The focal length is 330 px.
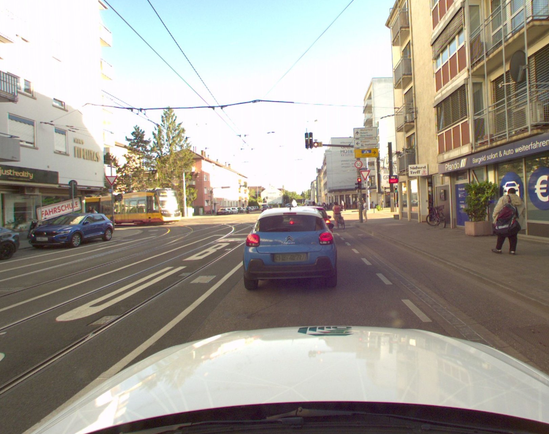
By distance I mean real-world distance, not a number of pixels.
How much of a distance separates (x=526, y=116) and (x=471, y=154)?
3.21 metres

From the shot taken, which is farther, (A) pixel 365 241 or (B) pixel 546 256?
(A) pixel 365 241

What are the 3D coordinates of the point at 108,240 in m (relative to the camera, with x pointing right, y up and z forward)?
(-8.81, -1.22, 19.57)

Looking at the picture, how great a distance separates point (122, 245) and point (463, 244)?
13892 millimetres

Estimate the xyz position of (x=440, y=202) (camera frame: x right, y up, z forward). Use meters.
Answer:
(8.27, 0.70, 15.21)

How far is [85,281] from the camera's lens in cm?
780

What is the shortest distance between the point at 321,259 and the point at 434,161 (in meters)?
12.7

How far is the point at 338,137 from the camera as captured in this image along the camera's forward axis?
236 feet

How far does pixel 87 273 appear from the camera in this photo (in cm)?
879

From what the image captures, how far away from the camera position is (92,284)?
7430mm

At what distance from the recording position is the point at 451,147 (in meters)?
12.2

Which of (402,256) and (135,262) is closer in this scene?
(402,256)

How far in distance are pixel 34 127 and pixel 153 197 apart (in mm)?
14155

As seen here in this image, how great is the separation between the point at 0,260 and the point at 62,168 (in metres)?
10.0

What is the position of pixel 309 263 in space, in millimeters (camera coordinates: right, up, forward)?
(650, -778, 5657)

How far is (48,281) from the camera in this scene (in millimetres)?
8208

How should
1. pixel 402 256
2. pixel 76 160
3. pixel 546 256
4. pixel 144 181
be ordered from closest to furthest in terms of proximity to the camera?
pixel 546 256 → pixel 402 256 → pixel 76 160 → pixel 144 181

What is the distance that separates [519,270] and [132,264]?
31.0 feet

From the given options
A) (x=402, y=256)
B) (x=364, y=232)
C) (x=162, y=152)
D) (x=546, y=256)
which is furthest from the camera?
(x=162, y=152)

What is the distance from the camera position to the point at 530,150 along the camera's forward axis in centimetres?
783

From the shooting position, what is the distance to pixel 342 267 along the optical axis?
7775 mm

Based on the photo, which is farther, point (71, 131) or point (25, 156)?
point (71, 131)

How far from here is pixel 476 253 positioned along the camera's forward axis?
7544mm
